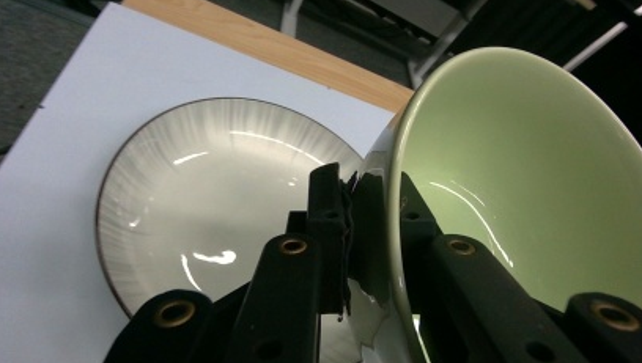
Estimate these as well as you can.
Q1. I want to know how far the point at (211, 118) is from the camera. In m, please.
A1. ~0.228m

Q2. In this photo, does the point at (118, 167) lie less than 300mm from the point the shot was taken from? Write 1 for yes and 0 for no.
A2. 1

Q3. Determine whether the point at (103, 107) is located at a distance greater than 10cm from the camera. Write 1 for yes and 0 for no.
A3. 1

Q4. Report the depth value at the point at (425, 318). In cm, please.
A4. ~7.2cm

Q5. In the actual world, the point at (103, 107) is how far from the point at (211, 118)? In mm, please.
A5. ~69mm

